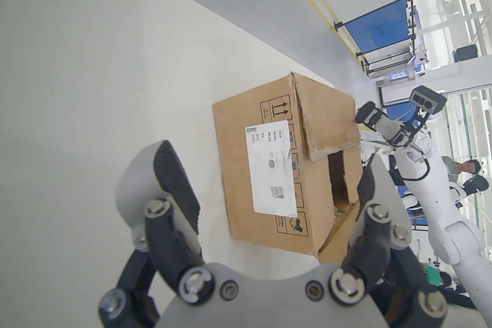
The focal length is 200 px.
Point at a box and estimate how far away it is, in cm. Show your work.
Pixel: (287, 137)
Edge pixels: (280, 78), (303, 253)
Size in pixels = √((303 - 280)² + (253 - 78)²) = 177 px
Physical size ≈ 23.4 cm
Depth = focal length · physical size / size in pixels = 200 · 23.4 / 177 = 26.4 cm
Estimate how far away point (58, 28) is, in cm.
19.5
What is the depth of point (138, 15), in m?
0.264
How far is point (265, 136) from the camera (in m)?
0.298
